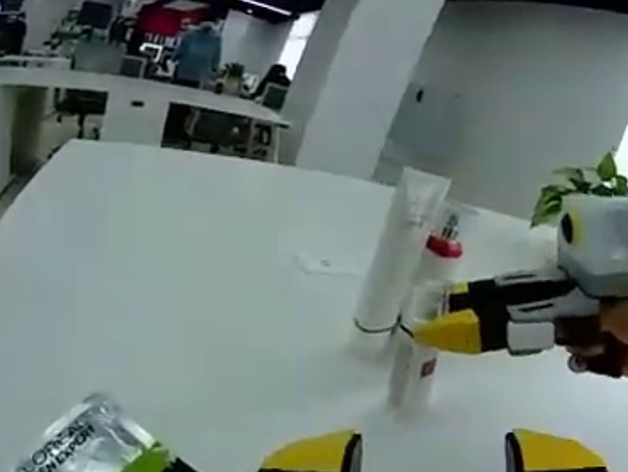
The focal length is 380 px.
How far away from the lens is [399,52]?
8.349ft

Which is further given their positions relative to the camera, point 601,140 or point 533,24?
point 533,24

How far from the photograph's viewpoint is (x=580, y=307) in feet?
0.671

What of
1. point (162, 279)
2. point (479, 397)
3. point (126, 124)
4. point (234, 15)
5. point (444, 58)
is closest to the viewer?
point (479, 397)

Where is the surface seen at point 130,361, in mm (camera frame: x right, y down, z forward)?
(-149, 90, 260)

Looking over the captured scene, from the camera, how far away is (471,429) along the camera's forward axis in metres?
0.278

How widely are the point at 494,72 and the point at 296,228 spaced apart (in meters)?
2.921

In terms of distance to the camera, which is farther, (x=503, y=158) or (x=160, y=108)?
(x=503, y=158)

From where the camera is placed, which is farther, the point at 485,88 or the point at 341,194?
the point at 485,88

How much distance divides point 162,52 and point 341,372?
4.740 m

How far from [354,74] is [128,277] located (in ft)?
8.162

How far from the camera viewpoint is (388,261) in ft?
1.055

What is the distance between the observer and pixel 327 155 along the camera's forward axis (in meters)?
2.719

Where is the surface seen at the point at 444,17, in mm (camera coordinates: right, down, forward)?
(1161, -2282, 3274)

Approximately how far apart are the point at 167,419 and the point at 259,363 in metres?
0.100

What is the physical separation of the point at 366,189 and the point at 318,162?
1.728 m

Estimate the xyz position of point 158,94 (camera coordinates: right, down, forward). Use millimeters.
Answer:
(-910, -767, 1893)

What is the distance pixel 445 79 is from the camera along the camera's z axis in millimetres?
3169

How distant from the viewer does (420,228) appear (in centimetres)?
31.4

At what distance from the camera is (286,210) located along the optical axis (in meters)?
0.690

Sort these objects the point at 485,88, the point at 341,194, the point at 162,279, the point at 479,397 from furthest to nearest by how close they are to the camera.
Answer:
the point at 485,88, the point at 341,194, the point at 162,279, the point at 479,397

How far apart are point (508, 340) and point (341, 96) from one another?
100.70 inches

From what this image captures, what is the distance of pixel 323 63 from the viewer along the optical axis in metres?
2.518
